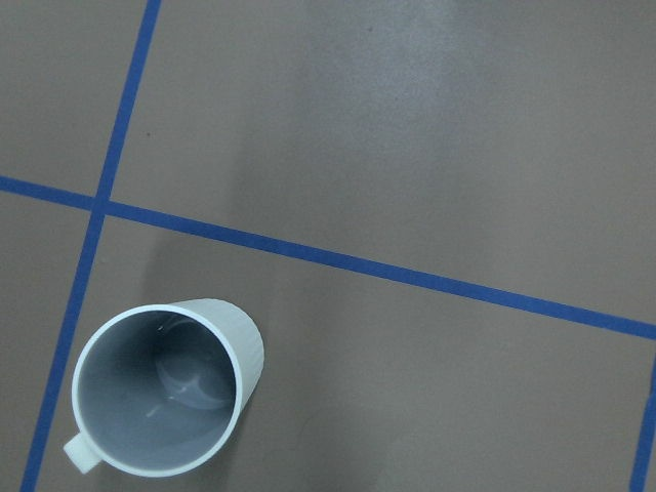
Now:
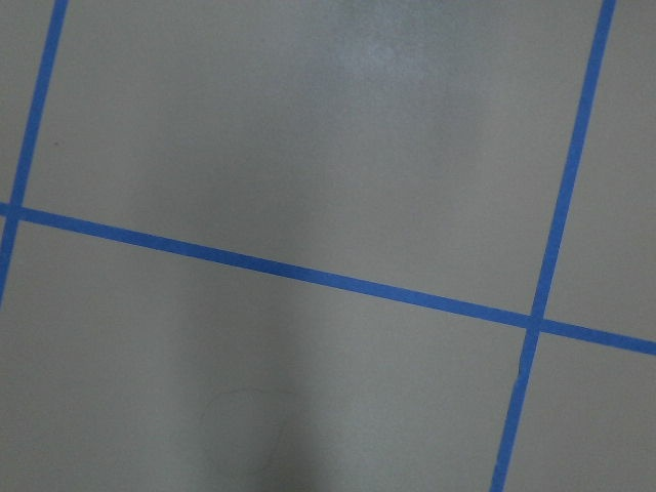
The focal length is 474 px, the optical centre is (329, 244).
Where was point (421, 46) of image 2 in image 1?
[536, 38]
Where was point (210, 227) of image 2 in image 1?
[310, 224]
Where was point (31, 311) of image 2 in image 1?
[113, 313]
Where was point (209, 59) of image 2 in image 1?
[312, 50]
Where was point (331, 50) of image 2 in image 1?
[441, 41]
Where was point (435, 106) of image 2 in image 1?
[551, 99]
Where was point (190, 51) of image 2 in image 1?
[292, 41]
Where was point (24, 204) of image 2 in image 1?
[111, 198]
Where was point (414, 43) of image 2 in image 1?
[528, 35]
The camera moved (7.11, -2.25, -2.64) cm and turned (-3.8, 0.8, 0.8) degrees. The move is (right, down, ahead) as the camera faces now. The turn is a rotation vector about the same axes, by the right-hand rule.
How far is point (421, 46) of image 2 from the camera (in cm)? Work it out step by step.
Match in image 1: (536, 38)
Lens distortion: small
Without the rotation = (536, 38) rotated by (3.8, -0.8, -0.8) degrees = (531, -2)
Shift in x = 531 − 421 = 110 px
Pixels from centre = 531 − 329 = 202 px
Depth = (focal length × move right − pixels from centre × move ahead) ÷ shift = (474 × 7.11 − 202 × (-2.64)) ÷ 110 = (3370.14 − (-533.28)) ÷ 110 = 3903.42 ÷ 110 = 35.5 cm
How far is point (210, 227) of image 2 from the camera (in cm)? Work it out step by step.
Match in image 1: (310, 224)
Lens distortion: small
Without the rotation = (310, 224) rotated by (3.8, -0.8, -0.8) degrees = (303, 193)
Shift in x = 303 − 210 = 93 px
Pixels from centre = 303 − 329 = -26 px
Depth = (focal length × move right − pixels from centre × move ahead) ÷ shift = (474 × 7.11 − (-26) × (-2.64)) ÷ 93 = (3370.14 − 68.64) ÷ 93 = 3301.5 ÷ 93 = 35.5 cm
